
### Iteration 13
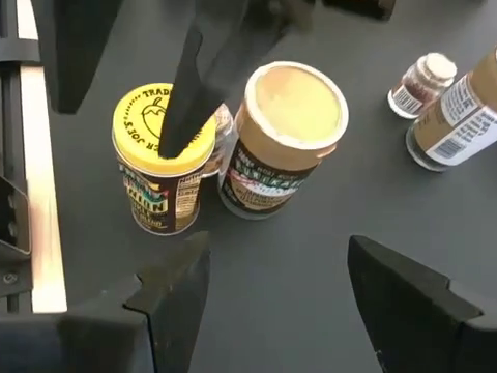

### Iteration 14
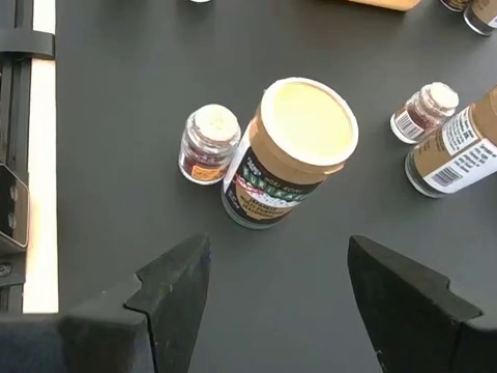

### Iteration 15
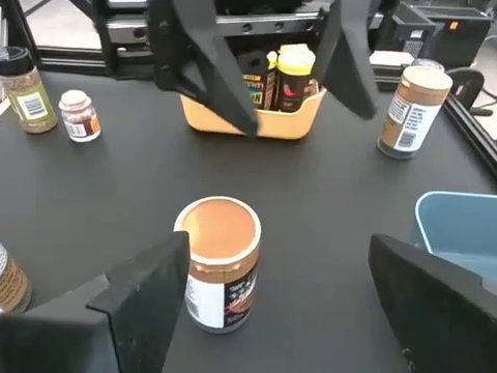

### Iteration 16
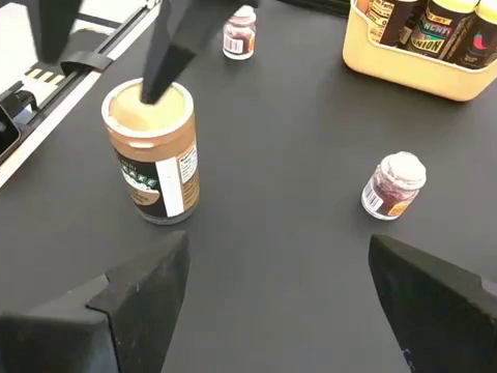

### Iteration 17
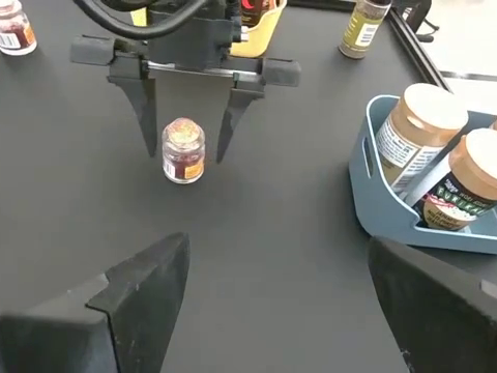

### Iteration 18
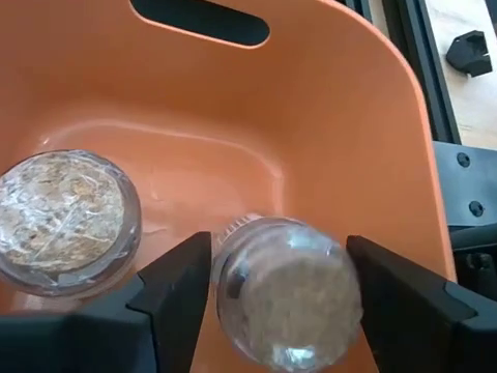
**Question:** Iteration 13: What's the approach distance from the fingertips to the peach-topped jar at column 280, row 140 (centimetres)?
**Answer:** Around 7.1 centimeters forward.

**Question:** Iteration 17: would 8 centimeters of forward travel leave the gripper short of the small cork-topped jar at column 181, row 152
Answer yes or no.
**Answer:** Yes

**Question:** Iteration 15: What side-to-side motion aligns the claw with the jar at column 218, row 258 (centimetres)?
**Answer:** Estimate: 3.1 centimeters left.

